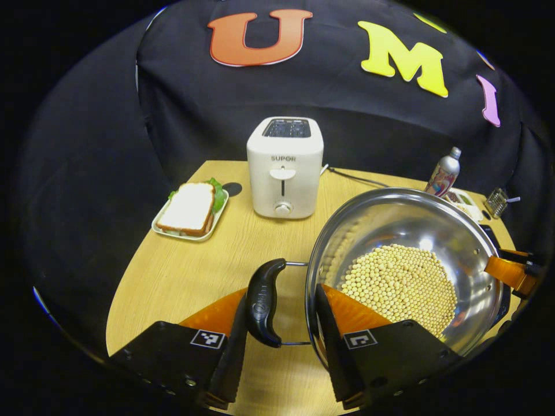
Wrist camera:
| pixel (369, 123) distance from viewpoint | 18.1 in |
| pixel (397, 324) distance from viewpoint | 2.5 in |
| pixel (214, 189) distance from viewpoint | 13.6 in |
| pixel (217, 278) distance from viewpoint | 9.7 in |
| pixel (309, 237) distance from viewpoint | 12.2 in |
